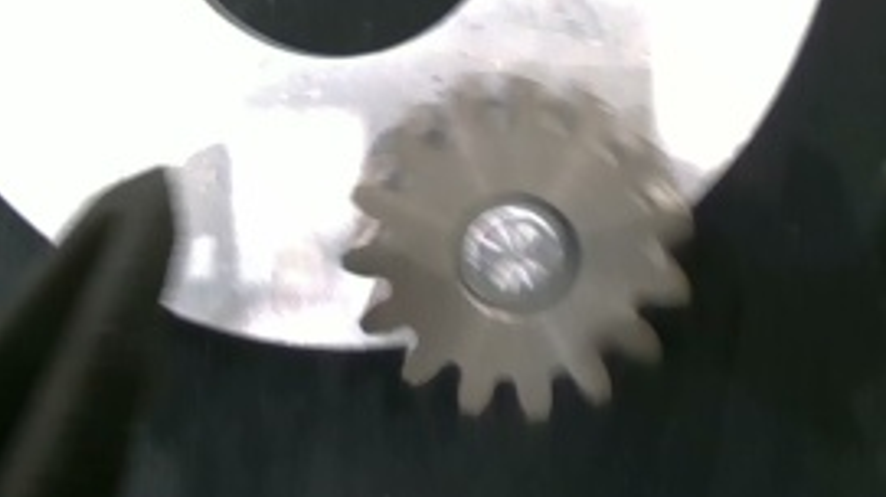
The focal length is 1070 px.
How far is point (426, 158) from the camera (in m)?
0.12
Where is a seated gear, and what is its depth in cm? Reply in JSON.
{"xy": [518, 246], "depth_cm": 12.1}
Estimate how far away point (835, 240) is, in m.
0.16
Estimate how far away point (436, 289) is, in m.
0.12
